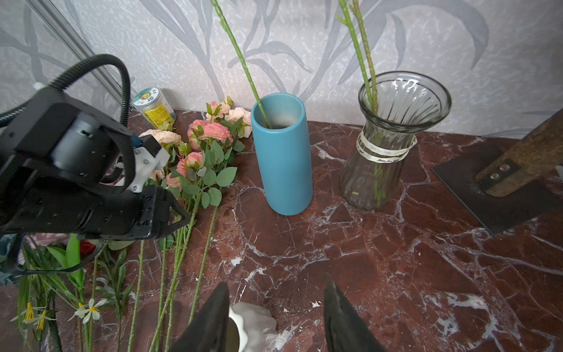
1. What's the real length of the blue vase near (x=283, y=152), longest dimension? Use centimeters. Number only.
21
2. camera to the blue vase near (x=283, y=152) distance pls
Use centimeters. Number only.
26
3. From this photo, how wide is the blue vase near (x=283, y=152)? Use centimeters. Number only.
8
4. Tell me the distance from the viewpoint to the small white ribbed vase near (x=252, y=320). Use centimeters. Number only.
20
